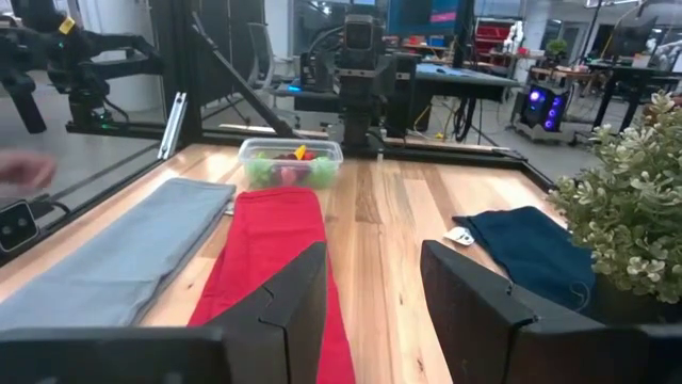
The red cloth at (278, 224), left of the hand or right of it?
Left

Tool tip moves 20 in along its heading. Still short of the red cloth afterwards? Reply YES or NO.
NO

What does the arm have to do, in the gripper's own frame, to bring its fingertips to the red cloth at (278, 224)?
3.7 in to the left / 5.5 in down / 12.2 in forward

